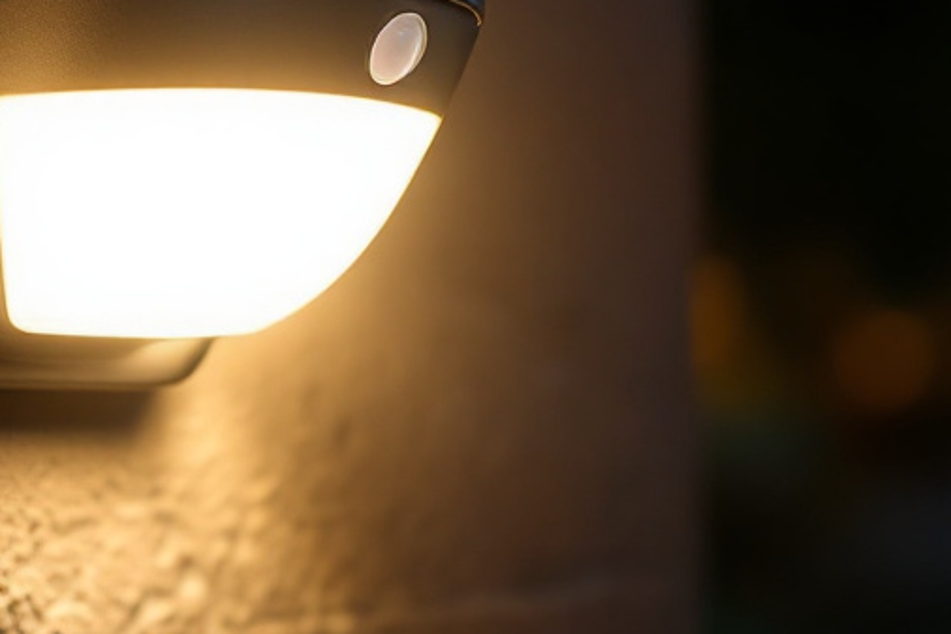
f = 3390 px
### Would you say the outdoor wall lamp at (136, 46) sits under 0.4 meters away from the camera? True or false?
False

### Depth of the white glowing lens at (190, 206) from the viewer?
Approximately 0.87 meters

